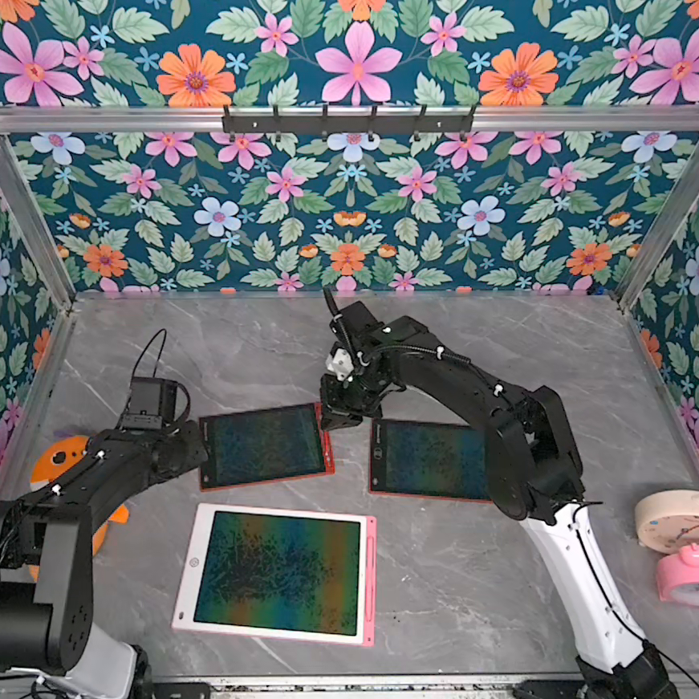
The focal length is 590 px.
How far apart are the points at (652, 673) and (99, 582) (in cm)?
72.4
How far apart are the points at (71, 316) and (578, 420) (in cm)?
101.0
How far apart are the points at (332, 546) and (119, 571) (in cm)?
31.8
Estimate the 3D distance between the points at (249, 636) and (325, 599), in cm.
11.7
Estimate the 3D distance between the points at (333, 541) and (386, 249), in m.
0.58
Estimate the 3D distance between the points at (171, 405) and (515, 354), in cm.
68.6
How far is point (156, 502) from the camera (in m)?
0.94
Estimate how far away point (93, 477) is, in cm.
56.8
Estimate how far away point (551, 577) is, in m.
0.67
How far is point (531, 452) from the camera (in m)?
0.66
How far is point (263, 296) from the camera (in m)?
1.25
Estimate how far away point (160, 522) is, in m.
0.93
